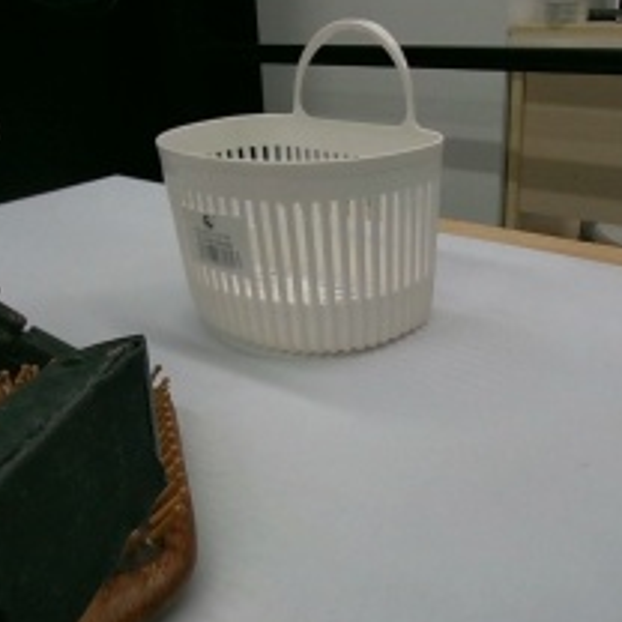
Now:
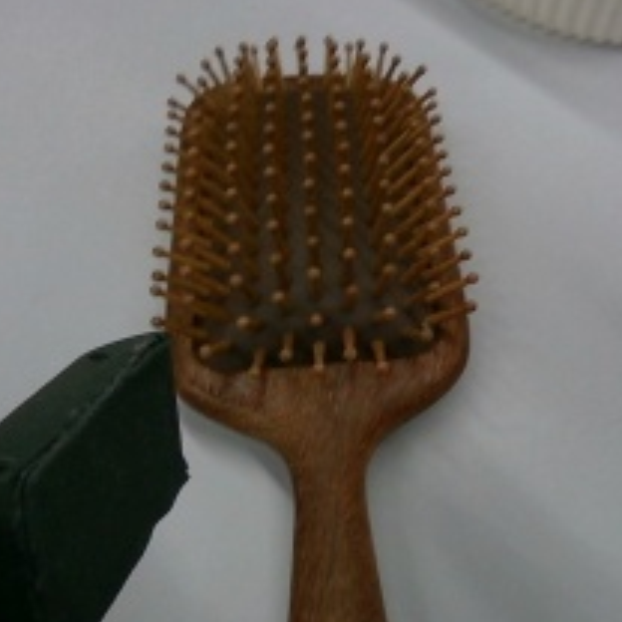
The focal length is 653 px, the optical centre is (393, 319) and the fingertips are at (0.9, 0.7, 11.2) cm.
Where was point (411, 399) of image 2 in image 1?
[132, 606]
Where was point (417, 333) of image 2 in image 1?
[134, 549]
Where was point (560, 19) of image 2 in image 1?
[297, 342]
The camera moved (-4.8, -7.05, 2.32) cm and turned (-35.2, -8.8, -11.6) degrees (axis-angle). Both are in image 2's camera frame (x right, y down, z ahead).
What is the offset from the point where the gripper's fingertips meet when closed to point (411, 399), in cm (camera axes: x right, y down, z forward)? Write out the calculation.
Same point in image 1: (132, 606)
Lens distortion: small
Without the rotation = (132, 606) rotated by (35.2, 8.8, 11.6) degrees = (246, 142)
Shift in y = 142 - 399 = -257 px
Pixels from centre = 142 - 319 = -177 px
Depth = (focal length * move down - pixels from centre * move ahead) / shift = (653 * (-7.05) - (-177) * 2.32) / (-257) = (-4603.65 - (-410.64)) / (-257) = -4193.01 / (-257) = 16.3 cm
Right of the camera = (x - centre x) * depth / focal length = (411 - 393) * 16.3 / 653 = 0.4 cm
Down from the camera = (y - centre y) * depth / focal length = (399 - 319) * 16.3 / 653 = 2.0 cm
Offset = (right, down, depth) - fingertips = (0.4, 2.0, 16.3) - (0.9, 0.7, 11.2) = (-0.5, 1.3, 5.1) cm
Between the fingers? no
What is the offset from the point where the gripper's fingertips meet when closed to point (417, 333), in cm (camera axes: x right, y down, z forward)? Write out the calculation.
Same point in image 1: (134, 549)
Lens distortion: small
Without the rotation = (134, 549) rotated by (35.2, 8.8, 11.6) degrees = (248, 90)
Shift in y = 90 - 333 = -243 px
Pixels from centre = 90 - 319 = -229 px
Depth = (focal length * move down - pixels from centre * move ahead) / shift = (653 * (-7.05) - (-229) * 2.32) / (-243) = (-4603.65 - (-531.28)) / (-243) = -4072.37 / (-243) = 16.8 cm
Right of the camera = (x - centre x) * depth / focal length = (417 - 393) * 16.8 / 653 = 0.6 cm
Down from the camera = (y - centre y) * depth / focal length = (333 - 319) * 16.8 / 653 = 0.4 cm
Offset = (right, down, depth) - fingertips = (0.6, 0.4, 16.8) - (0.9, 0.7, 11.2) = (-0.3, -0.3, 5.6) cm
Between the fingers? no
